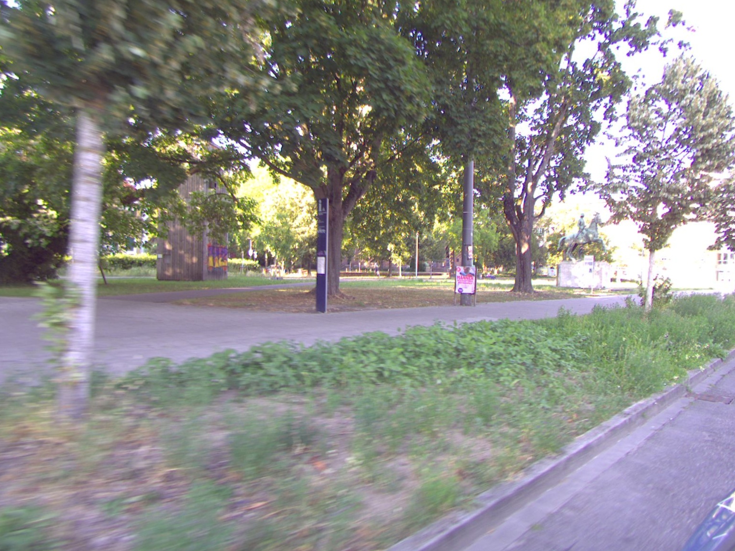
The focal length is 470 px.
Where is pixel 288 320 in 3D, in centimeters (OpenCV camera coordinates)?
(-170, 93, 1008)

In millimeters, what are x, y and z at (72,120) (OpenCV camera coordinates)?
(-2297, -1159, 3593)

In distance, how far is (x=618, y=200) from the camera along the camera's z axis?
1495 cm

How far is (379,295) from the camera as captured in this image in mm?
18382

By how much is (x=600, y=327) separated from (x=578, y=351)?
7.55 ft

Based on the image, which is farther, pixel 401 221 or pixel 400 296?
pixel 401 221

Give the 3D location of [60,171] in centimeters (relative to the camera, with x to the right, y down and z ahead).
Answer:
(-731, -238, 1099)

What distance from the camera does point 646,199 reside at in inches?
522

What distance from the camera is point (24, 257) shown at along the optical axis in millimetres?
18861

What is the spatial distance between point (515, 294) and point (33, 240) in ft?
61.7

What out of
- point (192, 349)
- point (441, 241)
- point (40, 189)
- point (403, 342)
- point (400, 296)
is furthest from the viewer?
point (441, 241)

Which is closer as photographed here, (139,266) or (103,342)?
(103,342)

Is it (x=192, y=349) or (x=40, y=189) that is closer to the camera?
(x=192, y=349)

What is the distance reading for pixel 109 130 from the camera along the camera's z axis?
142 inches

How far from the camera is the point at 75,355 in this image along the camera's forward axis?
616cm

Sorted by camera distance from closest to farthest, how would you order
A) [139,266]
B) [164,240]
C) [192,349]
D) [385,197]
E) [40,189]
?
1. [192,349]
2. [40,189]
3. [385,197]
4. [164,240]
5. [139,266]

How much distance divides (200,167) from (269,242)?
22230mm

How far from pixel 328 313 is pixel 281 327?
2.59 meters

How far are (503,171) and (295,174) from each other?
1477 cm

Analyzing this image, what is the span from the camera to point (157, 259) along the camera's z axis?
28096 mm

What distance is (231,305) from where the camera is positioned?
12.5 meters

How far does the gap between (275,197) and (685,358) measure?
138 feet

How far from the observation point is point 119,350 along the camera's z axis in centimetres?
654
